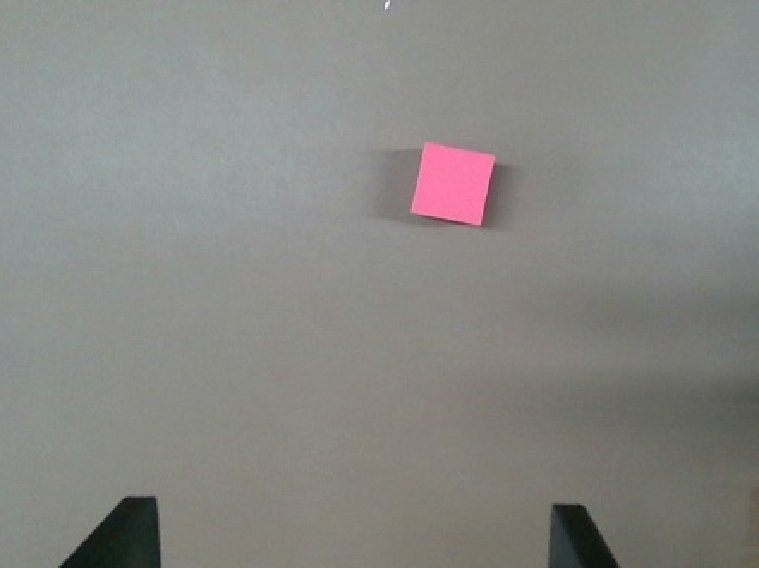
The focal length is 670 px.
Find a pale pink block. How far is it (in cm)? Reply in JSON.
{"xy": [454, 175], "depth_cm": 55.8}
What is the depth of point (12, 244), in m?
0.633
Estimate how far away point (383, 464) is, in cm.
64.9
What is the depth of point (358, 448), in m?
0.648
